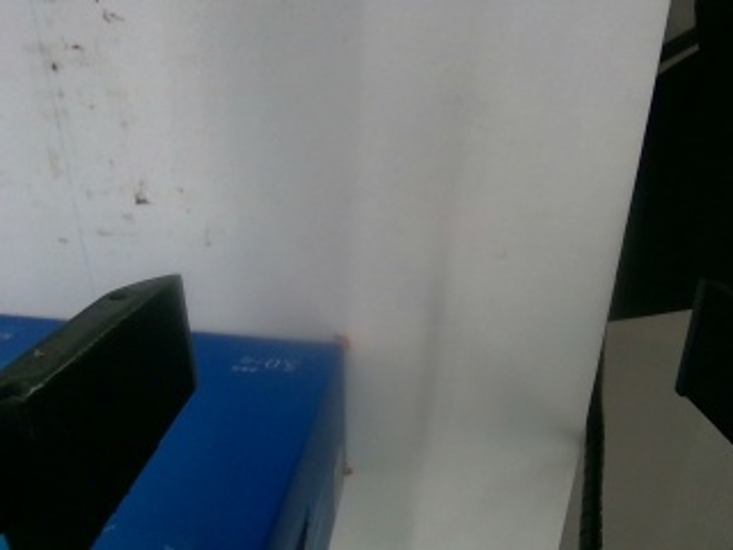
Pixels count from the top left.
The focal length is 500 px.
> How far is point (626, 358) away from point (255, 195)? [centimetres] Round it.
94
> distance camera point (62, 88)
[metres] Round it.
0.26
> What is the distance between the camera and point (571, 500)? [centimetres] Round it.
32
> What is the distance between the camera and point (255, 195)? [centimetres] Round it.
27
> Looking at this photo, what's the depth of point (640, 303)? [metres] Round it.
0.39
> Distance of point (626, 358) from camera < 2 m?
yes
